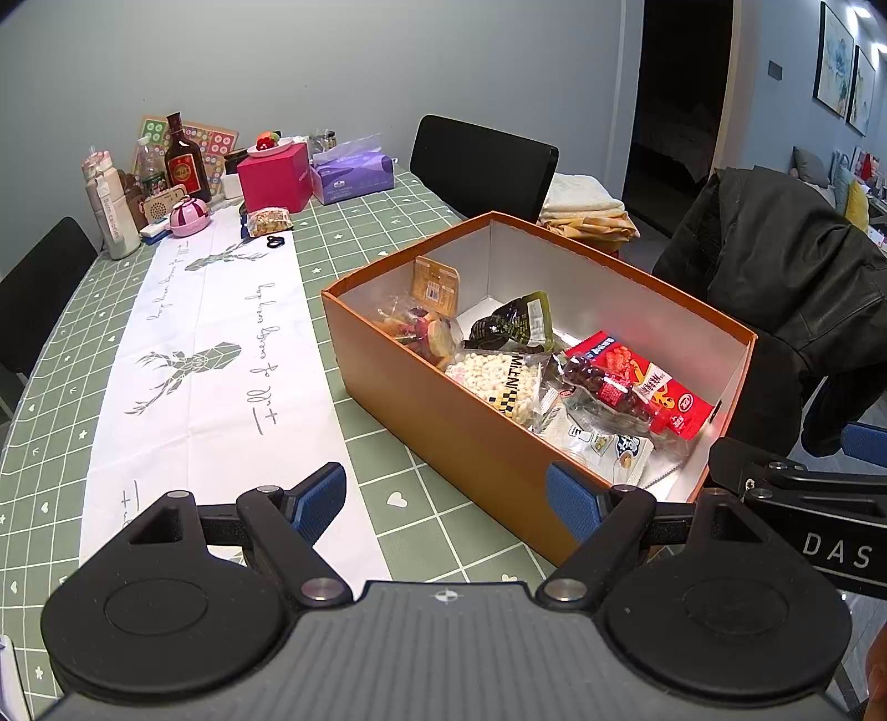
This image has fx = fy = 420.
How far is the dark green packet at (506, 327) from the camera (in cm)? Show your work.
Real span ≈ 7.9 cm
Edges: (469, 334), (550, 321)
Apparent span = √((550 − 469)² + (334 − 321)²) = 82 px
Distance = focal length × real span ÷ apparent span = 420 × 7.9 ÷ 82 = 40.5 cm
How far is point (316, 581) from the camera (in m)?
0.061
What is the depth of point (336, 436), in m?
0.358
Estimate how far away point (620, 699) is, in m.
0.035
